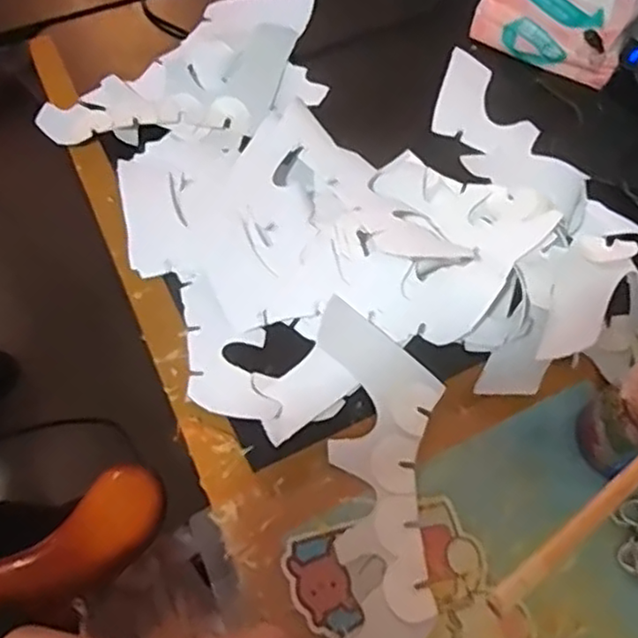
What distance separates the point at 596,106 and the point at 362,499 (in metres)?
0.407

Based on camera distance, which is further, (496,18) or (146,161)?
(496,18)

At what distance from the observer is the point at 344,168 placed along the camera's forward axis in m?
0.517

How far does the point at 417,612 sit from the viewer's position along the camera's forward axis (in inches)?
15.63

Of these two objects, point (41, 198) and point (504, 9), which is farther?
point (41, 198)

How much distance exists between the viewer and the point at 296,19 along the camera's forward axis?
0.606 m

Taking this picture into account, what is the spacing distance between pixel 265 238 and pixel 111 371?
0.832 metres

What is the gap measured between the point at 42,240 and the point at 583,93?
3.332ft

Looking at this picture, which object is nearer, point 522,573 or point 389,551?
point 522,573

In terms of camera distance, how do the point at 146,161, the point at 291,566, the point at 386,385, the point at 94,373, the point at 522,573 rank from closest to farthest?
the point at 522,573, the point at 291,566, the point at 386,385, the point at 146,161, the point at 94,373

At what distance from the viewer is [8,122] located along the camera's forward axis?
57.02 inches

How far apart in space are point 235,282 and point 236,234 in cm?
3.7

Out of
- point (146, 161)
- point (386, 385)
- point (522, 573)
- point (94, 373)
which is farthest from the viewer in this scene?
point (94, 373)

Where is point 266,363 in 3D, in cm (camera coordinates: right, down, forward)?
(-3.8, 3.1, 46.8)

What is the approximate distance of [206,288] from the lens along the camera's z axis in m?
0.488

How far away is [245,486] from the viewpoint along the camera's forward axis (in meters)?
0.433

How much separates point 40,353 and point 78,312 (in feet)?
0.340

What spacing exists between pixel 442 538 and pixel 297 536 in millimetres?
91

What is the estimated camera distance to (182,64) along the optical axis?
1.855 feet

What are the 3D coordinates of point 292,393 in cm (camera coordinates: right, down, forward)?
(-1.9, 5.0, 45.0)

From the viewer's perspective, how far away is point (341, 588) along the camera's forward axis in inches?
15.92

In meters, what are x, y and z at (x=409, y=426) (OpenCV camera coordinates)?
(0.059, 0.071, 0.442)

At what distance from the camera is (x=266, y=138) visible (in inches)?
20.56
